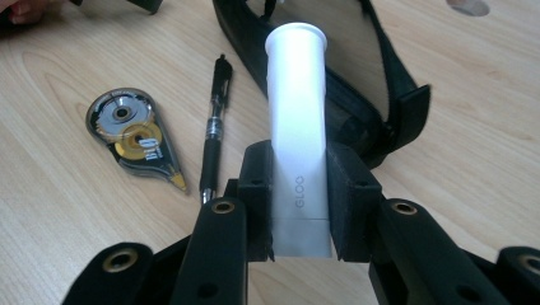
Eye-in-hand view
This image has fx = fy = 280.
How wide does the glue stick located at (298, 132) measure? Edge to edge, the glue stick located at (298, 132) spans 2.0 cm.
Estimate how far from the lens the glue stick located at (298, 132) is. Seen from the camera, the glue stick located at (298, 132) lies at a depth of 10.3 cm.
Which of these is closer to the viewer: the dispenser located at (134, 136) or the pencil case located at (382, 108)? Between the dispenser located at (134, 136) and the pencil case located at (382, 108), the lens is nearest to the pencil case.
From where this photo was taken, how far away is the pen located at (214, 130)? The range from the camera to the pen located at (214, 130) is 19.9 cm.
